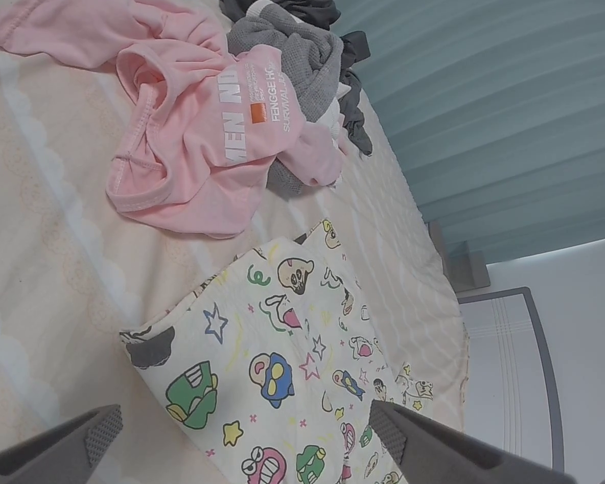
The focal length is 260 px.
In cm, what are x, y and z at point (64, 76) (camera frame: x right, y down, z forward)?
(-17.4, -14.1, 13.8)

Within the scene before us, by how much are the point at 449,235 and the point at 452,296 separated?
867 mm

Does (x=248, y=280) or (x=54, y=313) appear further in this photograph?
(x=248, y=280)

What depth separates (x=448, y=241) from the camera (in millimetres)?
1638

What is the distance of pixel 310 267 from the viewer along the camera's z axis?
0.285 m

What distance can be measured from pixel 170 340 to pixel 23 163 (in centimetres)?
14.8

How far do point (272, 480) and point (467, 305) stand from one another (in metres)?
1.452

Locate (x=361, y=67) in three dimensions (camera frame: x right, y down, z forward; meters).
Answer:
(0.324, -0.879, 1.245)

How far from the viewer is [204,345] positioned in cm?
15.0

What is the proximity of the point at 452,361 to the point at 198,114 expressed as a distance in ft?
2.710

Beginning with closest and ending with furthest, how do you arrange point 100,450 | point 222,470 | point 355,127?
point 100,450 < point 222,470 < point 355,127

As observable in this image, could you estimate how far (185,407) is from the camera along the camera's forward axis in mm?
133

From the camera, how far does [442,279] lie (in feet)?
3.061

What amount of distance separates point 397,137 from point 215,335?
4.858ft

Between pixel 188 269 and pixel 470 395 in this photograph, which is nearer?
pixel 188 269

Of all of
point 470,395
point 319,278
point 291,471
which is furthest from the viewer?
point 470,395

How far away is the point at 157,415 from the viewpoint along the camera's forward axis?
0.130 m

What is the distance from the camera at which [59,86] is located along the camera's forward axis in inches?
5.24

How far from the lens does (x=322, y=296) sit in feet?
1.010

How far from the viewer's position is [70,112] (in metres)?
0.138

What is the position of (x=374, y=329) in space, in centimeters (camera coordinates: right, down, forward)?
(12.7, 14.7, 44.2)

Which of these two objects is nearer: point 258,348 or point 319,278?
point 258,348

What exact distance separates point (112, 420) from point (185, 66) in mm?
261
